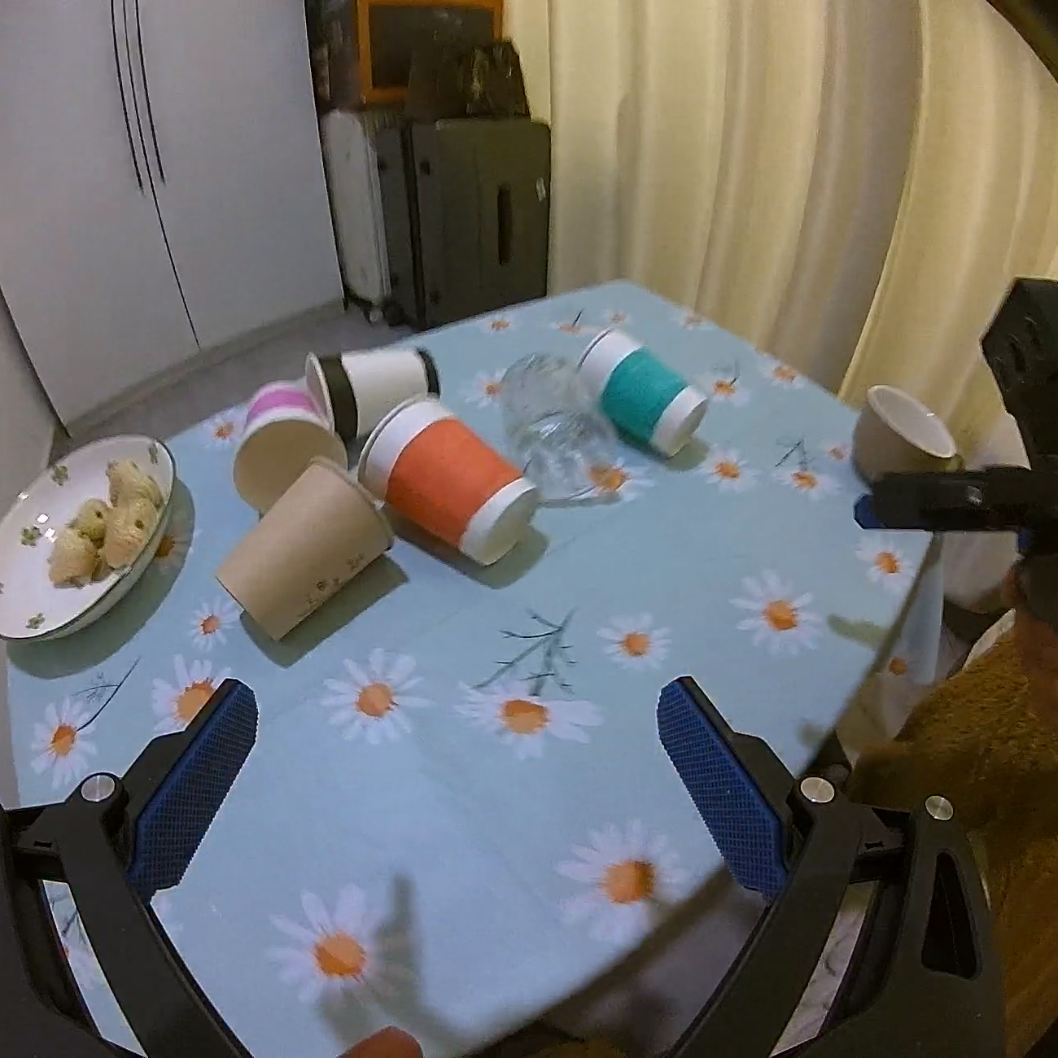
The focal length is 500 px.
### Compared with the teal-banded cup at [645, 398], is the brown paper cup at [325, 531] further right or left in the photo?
left

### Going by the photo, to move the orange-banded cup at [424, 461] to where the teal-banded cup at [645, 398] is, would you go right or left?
right

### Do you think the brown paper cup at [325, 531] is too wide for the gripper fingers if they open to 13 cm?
no

